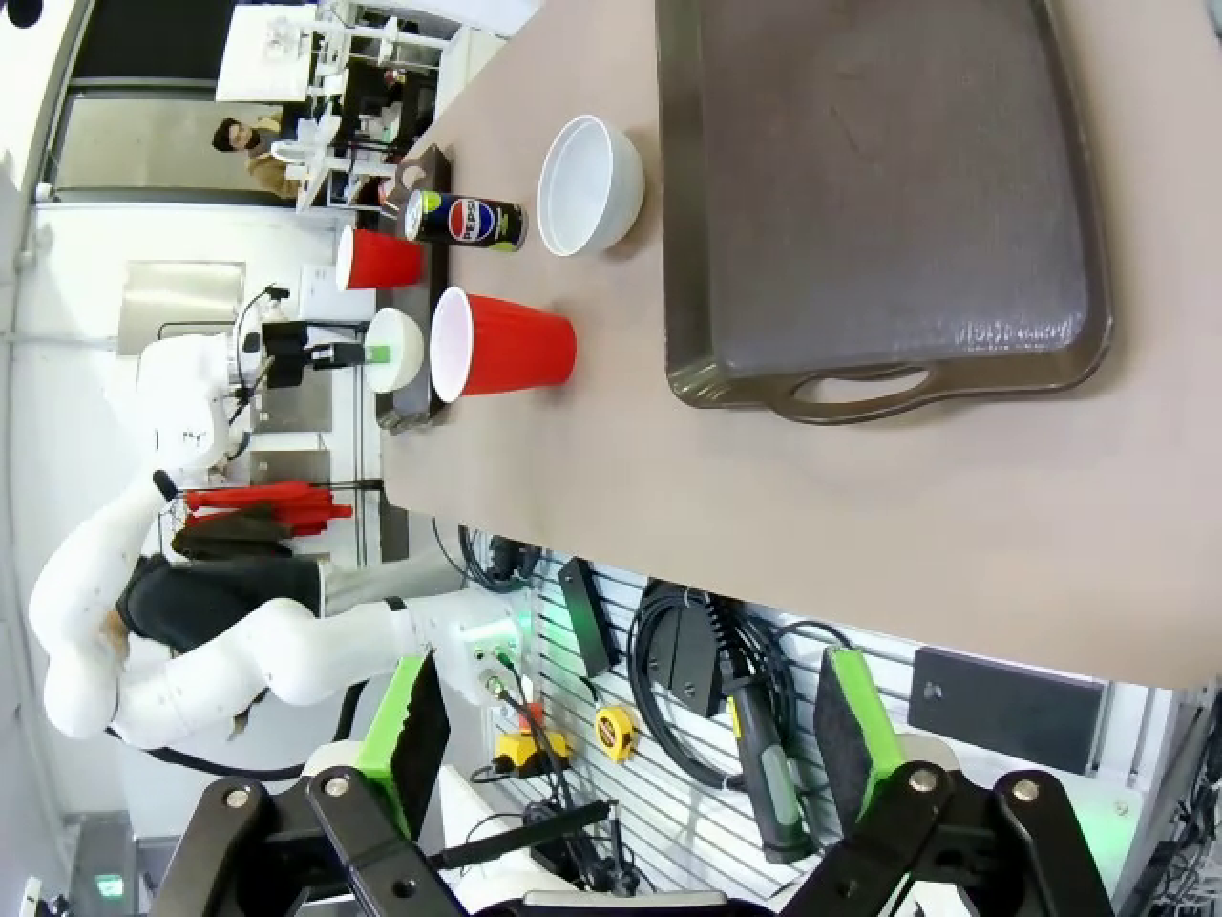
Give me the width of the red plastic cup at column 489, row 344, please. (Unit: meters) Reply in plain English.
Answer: The true width of the red plastic cup at column 489, row 344 is 0.078 m.
